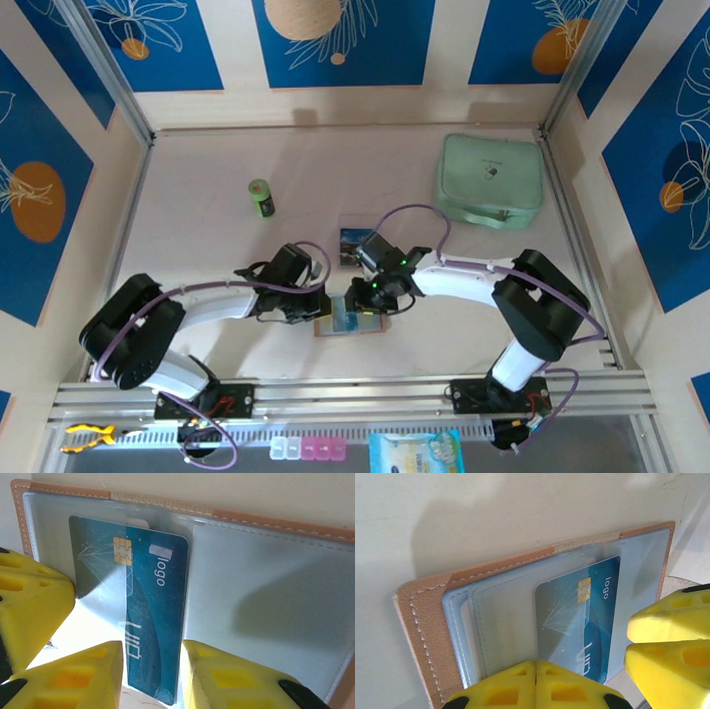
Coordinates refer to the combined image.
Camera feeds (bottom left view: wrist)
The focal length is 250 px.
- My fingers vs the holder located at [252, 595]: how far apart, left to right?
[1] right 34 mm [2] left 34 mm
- 1
